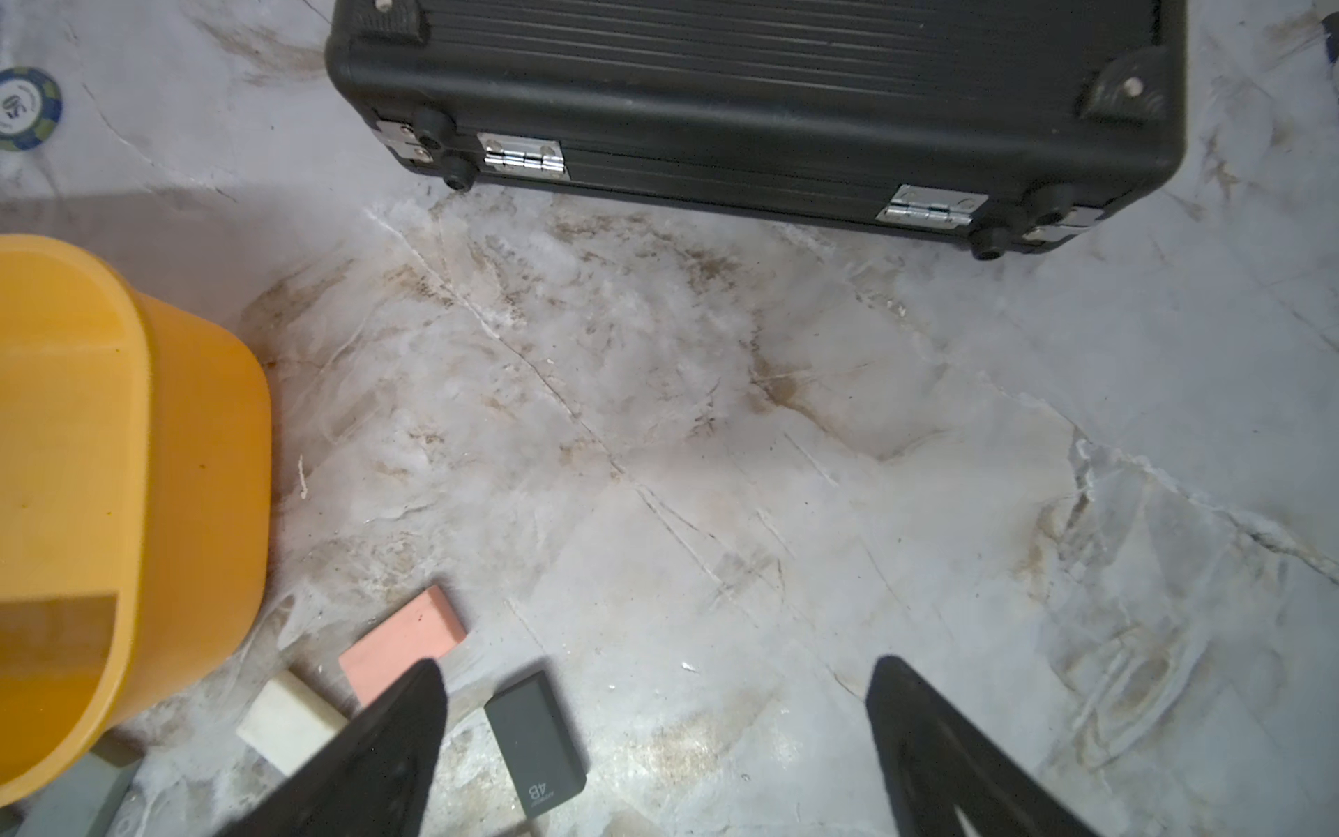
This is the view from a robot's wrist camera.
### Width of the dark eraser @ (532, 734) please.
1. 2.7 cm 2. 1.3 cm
1. 2.7 cm

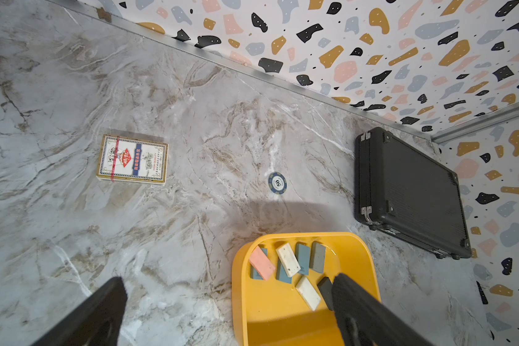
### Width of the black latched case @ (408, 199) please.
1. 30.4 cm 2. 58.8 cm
1. 30.4 cm

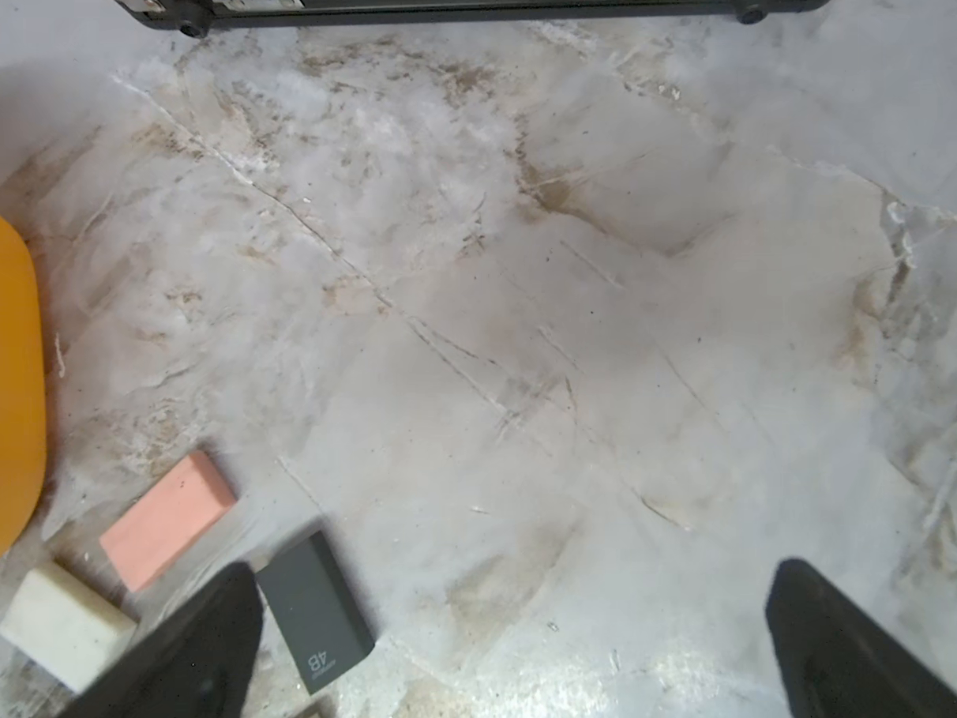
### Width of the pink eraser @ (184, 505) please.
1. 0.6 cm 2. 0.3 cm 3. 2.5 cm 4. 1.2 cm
3. 2.5 cm

